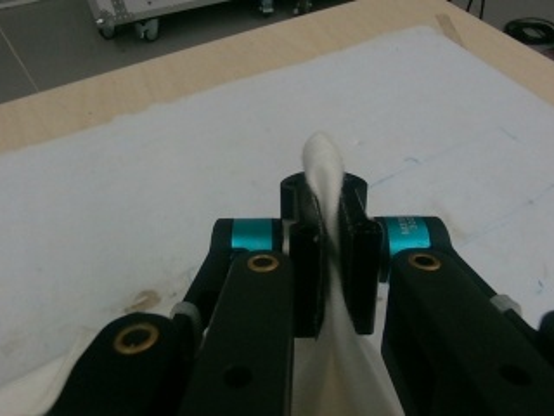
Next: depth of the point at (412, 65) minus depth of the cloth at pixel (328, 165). ~0.180 m
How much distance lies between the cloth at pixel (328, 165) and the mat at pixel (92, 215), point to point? ~0.159 m
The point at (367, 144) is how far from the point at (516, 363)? ~0.196 m
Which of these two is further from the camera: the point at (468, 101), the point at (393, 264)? the point at (468, 101)
